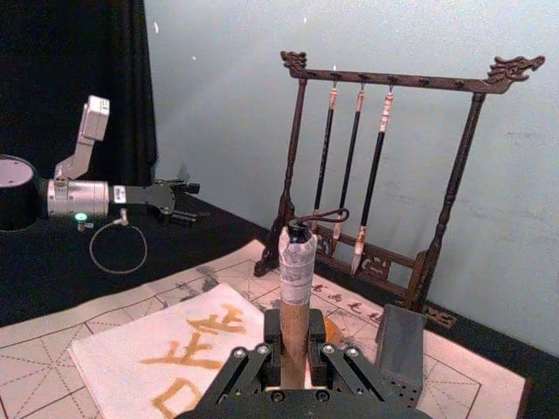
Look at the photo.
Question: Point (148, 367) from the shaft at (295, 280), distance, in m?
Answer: My estimate is 0.336 meters.

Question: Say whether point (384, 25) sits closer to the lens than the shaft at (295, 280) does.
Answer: Nope.

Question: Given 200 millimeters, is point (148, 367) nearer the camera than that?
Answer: Nope.

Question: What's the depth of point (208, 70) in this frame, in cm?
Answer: Roughly 86.1 centimeters.

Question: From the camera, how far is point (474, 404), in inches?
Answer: 15.0 inches.

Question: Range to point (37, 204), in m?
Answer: That's 0.460 meters.

